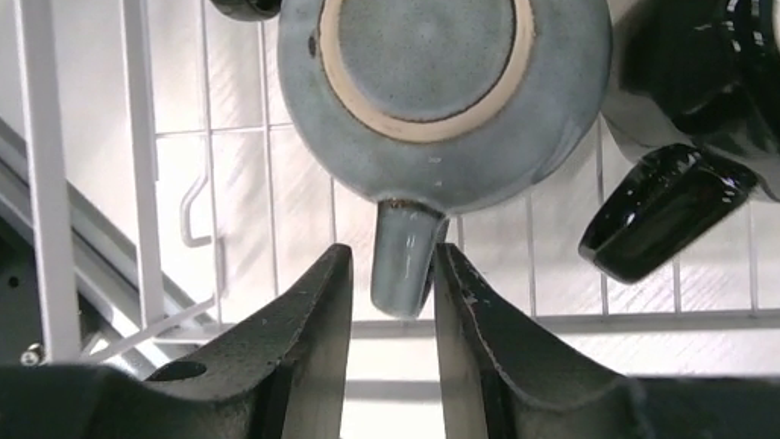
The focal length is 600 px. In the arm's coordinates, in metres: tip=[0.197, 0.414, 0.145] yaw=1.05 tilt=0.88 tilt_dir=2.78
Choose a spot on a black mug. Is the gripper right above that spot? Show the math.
Black mug: at (751, 73)
Spot straight below the gripper: (403, 246)
Error right in the picture: about 0.074 m
Error up in the picture: about 0.040 m
Picture right, in the arm's axes = (cos(yaw), sin(yaw)) = (cos(1.05), sin(1.05)) = (0.498, 0.867)
Picture up, in the arm's axes = (-sin(yaw), cos(yaw)) = (-0.867, 0.498)
Move = error right * picture right + error up * picture up = 0.074 * (0.498, 0.867) + 0.040 * (-0.867, 0.498) = (0.002, 0.084) m
New position = tip + move = (0.197, 0.414) + (0.002, 0.084) = (0.199, 0.498) m
Distance to move = sqrt(0.002^2 + 0.084^2) = 0.084 m
Lined up (within 0.02 m)? 0.084 >= 0.02, so no
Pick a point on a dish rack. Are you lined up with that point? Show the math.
Dish rack: at (91, 50)
Spot straight below the gripper: (403, 246)
Error right in the picture: about -0.186 m
Error up in the picture: about 0.081 m
Picture right, in the arm's axes = (cos(yaw), sin(yaw)) = (cos(1.05), sin(1.05)) = (0.498, 0.867)
Picture up, in the arm's axes = (-sin(yaw), cos(yaw)) = (-0.867, 0.498)
Move = error right * picture right + error up * picture up = -0.186 * (0.498, 0.867) + 0.081 * (-0.867, 0.498) = (-0.163, -0.121) m
New position = tip + move = (0.197, 0.414) + (-0.163, -0.121) = (0.034, 0.293) m
Distance to move = sqrt((-0.163)^2 + (-0.121)^2) = 0.203 m
Lined up (within 0.02 m)? 0.203 >= 0.02, so no
